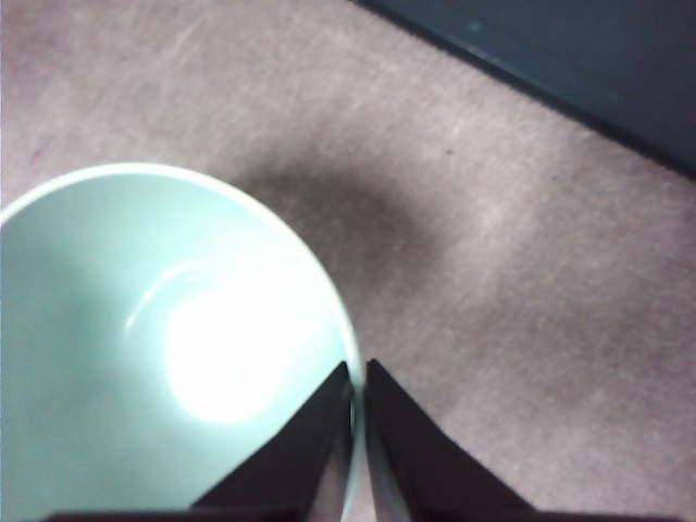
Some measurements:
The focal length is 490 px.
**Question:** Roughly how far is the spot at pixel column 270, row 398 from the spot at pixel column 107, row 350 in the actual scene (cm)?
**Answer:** Roughly 5.7cm.

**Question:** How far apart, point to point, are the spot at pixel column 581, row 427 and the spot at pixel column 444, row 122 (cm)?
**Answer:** It's about 10.7cm.

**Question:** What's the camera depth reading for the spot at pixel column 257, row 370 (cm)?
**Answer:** That's 16.8cm.

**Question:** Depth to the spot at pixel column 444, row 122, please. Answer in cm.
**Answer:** Estimated at 16.5cm.

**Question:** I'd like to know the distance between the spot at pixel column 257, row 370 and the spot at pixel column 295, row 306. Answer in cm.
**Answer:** About 2.7cm apart.

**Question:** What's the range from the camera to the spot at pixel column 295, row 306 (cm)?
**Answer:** It's roughly 16.1cm from the lens.

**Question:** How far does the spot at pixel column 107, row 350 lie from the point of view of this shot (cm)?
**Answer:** The depth is 16.4cm.

